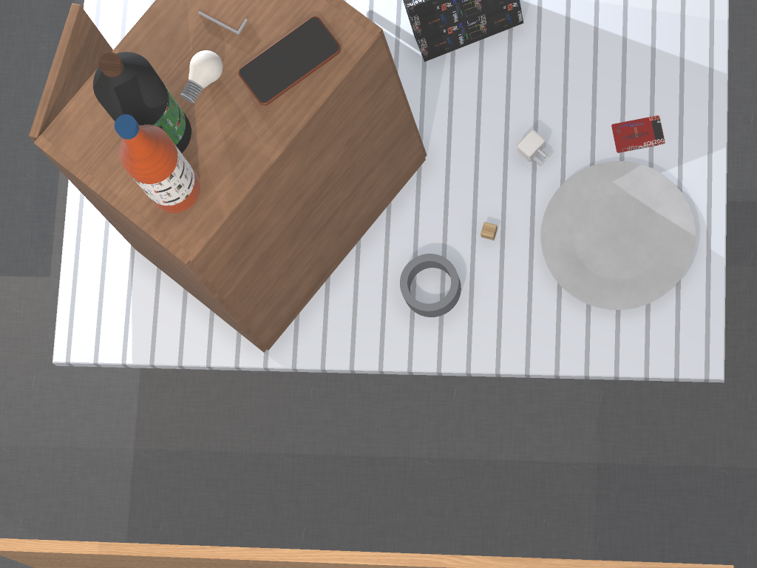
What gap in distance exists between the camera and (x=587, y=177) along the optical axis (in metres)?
3.63

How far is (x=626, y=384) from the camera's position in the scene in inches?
176.30

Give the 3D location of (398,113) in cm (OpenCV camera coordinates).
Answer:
(3.3, -27.8, 339.6)

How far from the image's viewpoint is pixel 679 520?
439.6cm

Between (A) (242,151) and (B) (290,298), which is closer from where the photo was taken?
(A) (242,151)

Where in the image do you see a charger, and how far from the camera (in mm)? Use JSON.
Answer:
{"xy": [532, 147], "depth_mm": 3633}

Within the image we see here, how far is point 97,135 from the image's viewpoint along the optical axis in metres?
3.10

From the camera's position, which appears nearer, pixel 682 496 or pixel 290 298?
pixel 290 298

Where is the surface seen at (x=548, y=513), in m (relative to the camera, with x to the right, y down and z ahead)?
(0.362, 0.490, 4.434)

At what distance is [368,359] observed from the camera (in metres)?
3.62

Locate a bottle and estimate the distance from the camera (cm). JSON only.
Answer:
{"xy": [157, 165], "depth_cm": 286.6}

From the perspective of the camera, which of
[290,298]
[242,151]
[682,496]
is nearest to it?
[242,151]

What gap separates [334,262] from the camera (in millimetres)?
3634

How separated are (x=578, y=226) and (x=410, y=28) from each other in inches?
18.97

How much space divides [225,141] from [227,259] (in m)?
0.19

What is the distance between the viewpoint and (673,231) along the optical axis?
141.54 inches

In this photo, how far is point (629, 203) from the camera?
3.62 m

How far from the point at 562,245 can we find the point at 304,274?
455 mm

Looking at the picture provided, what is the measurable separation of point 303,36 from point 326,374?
1.58 meters
